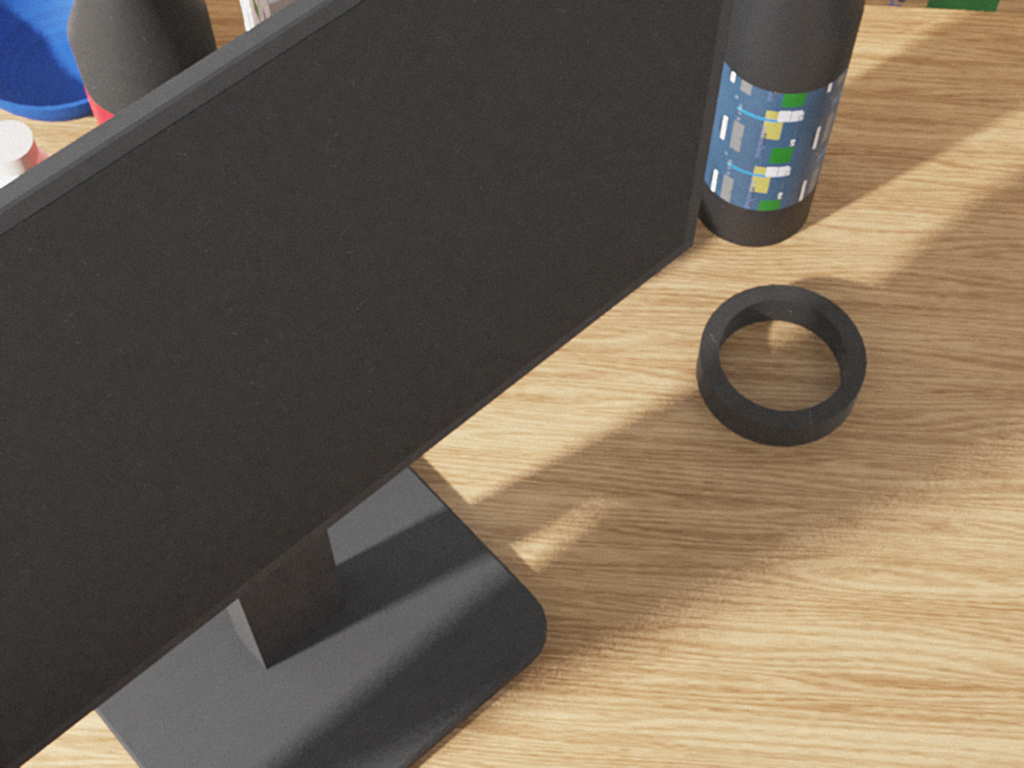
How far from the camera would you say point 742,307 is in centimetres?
97.6

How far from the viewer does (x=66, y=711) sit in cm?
71.9

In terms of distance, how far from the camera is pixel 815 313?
978 mm

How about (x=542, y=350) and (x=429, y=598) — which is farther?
(x=429, y=598)

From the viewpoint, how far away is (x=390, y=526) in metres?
0.921

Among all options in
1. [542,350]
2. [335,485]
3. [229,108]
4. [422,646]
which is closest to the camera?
[229,108]

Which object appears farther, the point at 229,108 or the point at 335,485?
the point at 335,485

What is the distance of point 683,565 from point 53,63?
0.545 meters

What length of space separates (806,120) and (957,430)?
206mm

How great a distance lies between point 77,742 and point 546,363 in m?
0.345

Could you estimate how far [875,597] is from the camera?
2.987 ft

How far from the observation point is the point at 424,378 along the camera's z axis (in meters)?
0.742

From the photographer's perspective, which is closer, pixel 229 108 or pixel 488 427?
pixel 229 108

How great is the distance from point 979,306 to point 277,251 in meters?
0.564

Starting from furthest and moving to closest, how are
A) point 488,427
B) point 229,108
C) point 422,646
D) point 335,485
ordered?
1. point 488,427
2. point 422,646
3. point 335,485
4. point 229,108

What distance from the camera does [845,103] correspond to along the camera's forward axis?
3.552 feet

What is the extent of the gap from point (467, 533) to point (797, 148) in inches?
11.51

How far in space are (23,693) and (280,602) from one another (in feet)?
0.573

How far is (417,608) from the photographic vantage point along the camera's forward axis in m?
0.897

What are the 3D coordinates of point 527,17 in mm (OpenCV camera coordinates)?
(6, -133, 592)

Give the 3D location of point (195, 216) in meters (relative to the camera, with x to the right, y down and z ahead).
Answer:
(-0.104, -0.055, 0.533)

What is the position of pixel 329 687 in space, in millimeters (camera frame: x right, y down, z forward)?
(-98, 163, 875)

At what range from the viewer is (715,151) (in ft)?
3.181
